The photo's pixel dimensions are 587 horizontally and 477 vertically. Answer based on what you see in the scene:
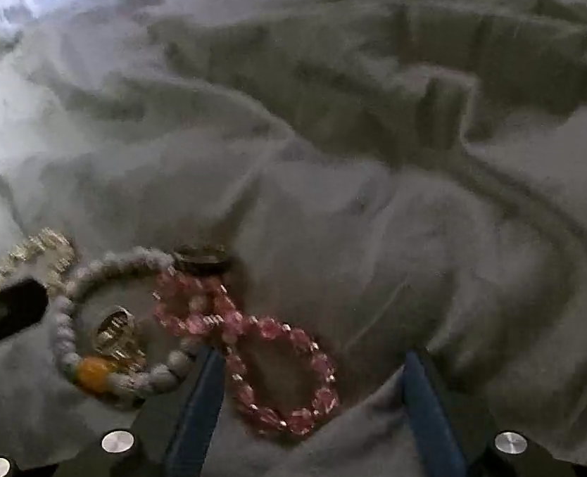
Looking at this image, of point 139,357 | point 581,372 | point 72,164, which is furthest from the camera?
point 72,164

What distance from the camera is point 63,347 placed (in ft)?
0.485

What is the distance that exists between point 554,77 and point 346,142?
0.095 metres

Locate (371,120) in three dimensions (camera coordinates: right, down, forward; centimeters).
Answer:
(3.2, -4.9, 17.3)

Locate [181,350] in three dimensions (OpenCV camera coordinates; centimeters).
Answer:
(-3.7, 3.7, 13.7)

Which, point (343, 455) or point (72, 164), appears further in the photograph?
point (72, 164)

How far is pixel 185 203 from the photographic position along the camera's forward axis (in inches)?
6.61

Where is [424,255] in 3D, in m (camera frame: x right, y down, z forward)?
(0.040, 0.005, 0.129)

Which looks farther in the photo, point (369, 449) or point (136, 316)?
point (136, 316)

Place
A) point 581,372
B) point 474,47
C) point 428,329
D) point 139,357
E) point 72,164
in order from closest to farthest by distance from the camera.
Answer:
point 581,372 → point 428,329 → point 139,357 → point 474,47 → point 72,164

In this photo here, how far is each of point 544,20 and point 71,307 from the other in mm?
239

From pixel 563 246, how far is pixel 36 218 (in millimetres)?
227

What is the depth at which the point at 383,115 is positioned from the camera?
171mm

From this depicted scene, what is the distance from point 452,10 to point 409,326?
5.75 inches

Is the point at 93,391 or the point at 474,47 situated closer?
the point at 93,391

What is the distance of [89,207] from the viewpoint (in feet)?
0.610

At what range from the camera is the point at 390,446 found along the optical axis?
0.101 m

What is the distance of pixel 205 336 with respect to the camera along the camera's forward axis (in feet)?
0.448

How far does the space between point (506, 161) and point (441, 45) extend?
2.76 inches

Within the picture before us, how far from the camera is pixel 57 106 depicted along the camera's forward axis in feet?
0.826

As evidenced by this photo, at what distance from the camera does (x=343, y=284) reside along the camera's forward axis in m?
0.132

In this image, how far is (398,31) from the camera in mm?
179

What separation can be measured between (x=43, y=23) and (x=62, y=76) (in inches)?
5.90
